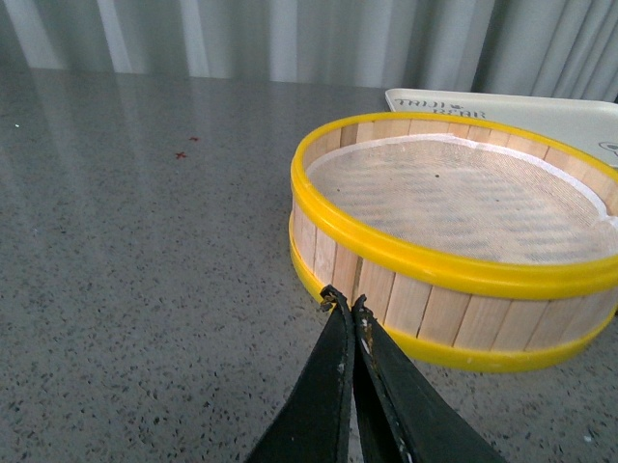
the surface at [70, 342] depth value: 201mm
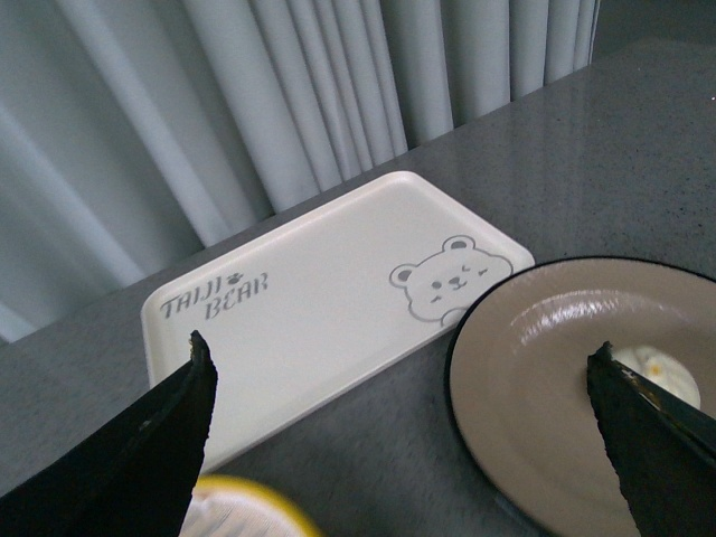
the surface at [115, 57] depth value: 447mm
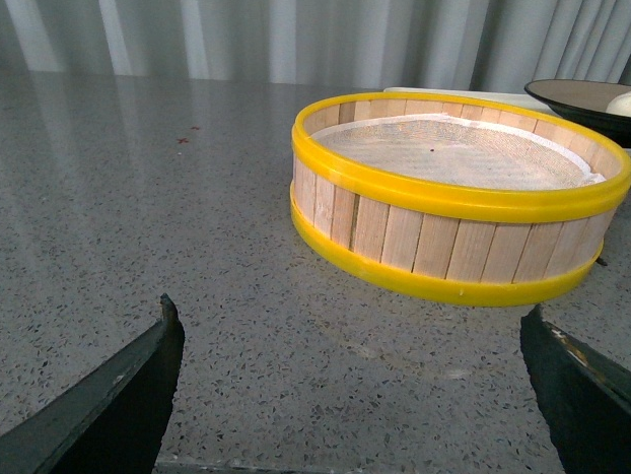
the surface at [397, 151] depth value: 351mm
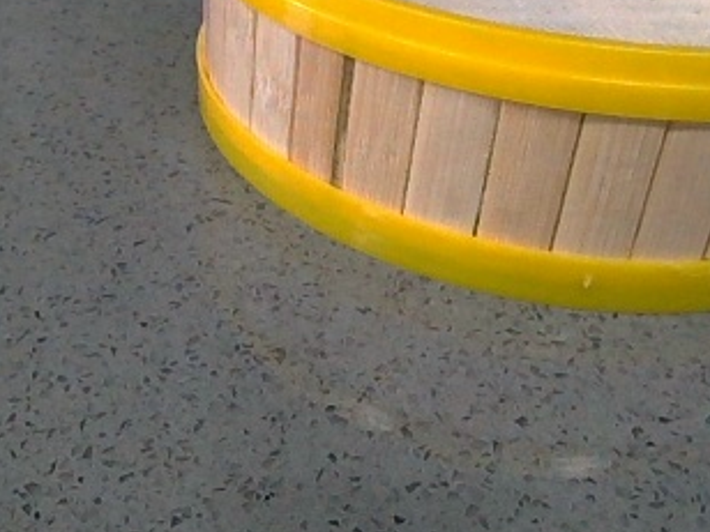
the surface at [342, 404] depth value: 196mm
